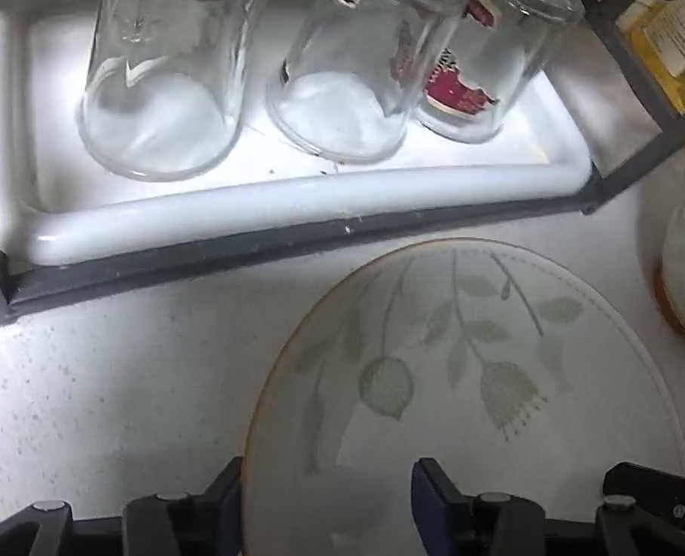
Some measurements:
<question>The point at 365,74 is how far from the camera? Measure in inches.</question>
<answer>8.8 inches</answer>
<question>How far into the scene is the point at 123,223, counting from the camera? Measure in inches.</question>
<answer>6.5 inches</answer>
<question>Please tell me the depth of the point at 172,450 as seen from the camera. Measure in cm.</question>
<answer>16.4 centimetres</answer>
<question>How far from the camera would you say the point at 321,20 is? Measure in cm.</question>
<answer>19.4 centimetres</answer>
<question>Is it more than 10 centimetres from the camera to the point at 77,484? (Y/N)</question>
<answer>Y</answer>
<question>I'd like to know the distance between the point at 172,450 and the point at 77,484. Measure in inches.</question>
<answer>1.3 inches</answer>
